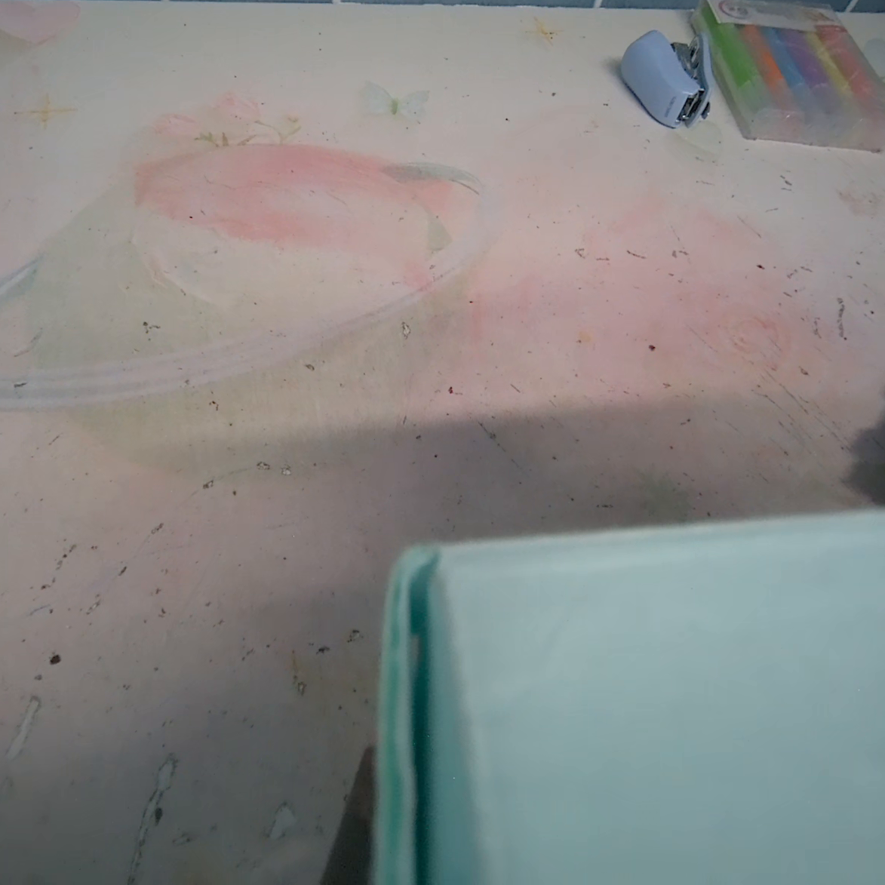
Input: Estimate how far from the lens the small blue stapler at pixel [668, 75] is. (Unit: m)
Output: about 0.32m
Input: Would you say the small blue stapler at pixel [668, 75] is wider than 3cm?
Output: yep
